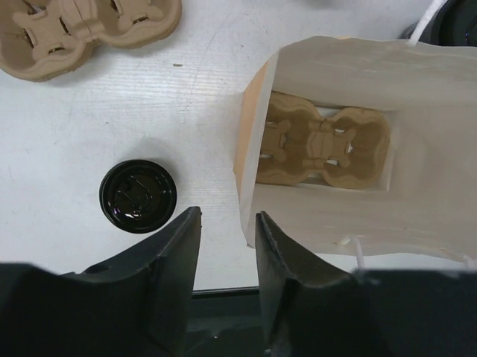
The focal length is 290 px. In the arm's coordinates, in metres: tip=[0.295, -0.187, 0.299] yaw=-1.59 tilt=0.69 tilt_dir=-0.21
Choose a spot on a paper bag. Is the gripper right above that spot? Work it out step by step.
Paper bag: pixel (422, 114)
Going straight down, the gripper lands at: (205, 152)
Gap right in the image ≈ 0.250 m
Gap up in the image ≈ 0.054 m
Image right, in the arm's axes = (cos(yaw), sin(yaw)) = (cos(-1.59), sin(-1.59)) = (-0.019, -1.000)
Image up, in the arm's axes = (-sin(yaw), cos(yaw)) = (1.000, -0.019)
Move = gap right · image right + gap up · image up = 0.250 · (-0.019, -1.000) + 0.054 · (1.000, -0.019) = (0.049, -0.251) m
Goal = tip + move = (0.295, -0.187) + (0.049, -0.251) = (0.344, -0.438) m
Distance to move = √(0.049² + (-0.251)²) = 0.256 m
Lined up (within 0.02 m)? 0.256 ≥ 0.02, so no
